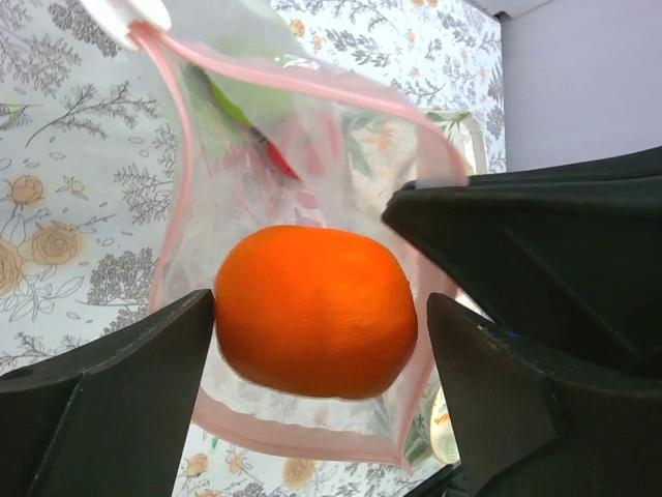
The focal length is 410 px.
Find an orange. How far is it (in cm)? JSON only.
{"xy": [316, 313], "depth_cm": 12.2}
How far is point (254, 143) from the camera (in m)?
0.366
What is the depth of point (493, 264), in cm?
12.3
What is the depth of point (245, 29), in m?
0.372
